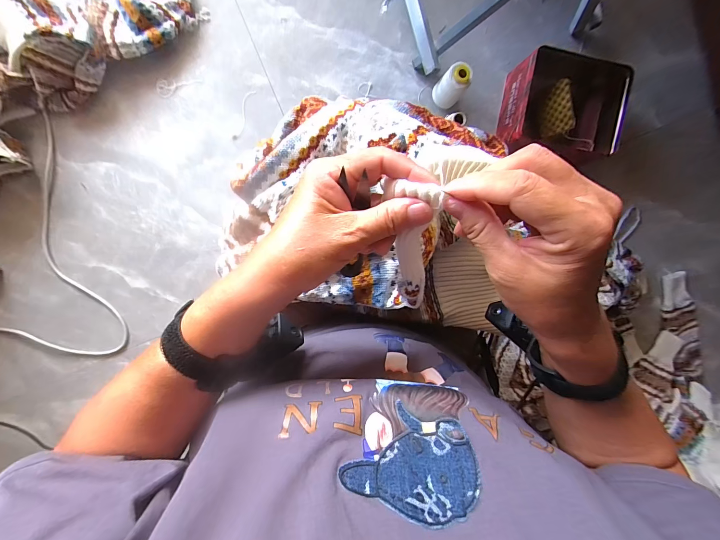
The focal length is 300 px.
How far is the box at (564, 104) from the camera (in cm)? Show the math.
Opposite edges: (503, 90), (624, 118)
True size ≈ 27.3 cm
Apparent size = √((624 - 503)² + (118 - 90)²) = 124 px
Distance from the camera = focal length × true size / apparent size = 300 × 27.3 / 124 = 66.0 cm
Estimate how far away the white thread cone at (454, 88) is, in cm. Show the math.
Opposite edges: (469, 65), (435, 105)
True size ≈ 11.1 cm
Apparent size = √((469 - 435)² + (105 - 65)²) = 52 px
Distance from the camera = focal length × true size / apparent size = 300 × 11.1 / 52 = 64.0 cm
